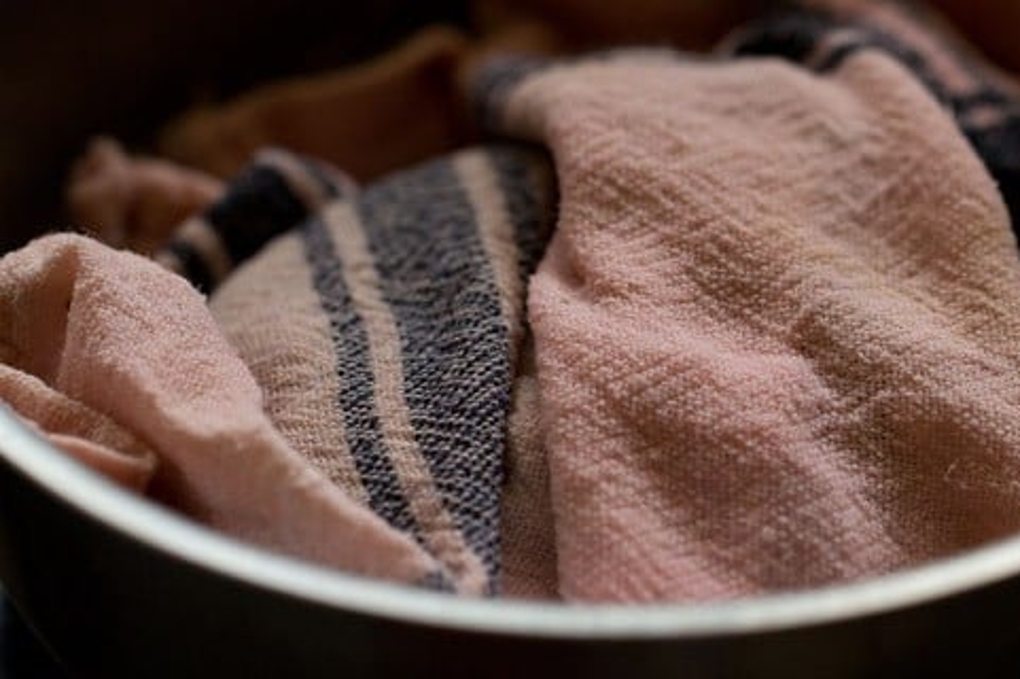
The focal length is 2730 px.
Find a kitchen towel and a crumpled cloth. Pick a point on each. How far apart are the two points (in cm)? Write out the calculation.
Kitchen towel: at (772, 327), depth ~ 46.0 cm
Crumpled cloth: at (698, 270), depth ~ 46.6 cm
Difference across the image ~ 1.6 cm
Depth difference = 46.6 - 46.0 = 0.6 cm
Total distance = sqrt(difference across the image**2 + depth difference**2) = sqrt(1.6**2 + 0.6**2) = 1.7 cm
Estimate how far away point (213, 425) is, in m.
0.42
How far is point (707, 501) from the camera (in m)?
0.43
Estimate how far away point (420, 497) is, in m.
0.44
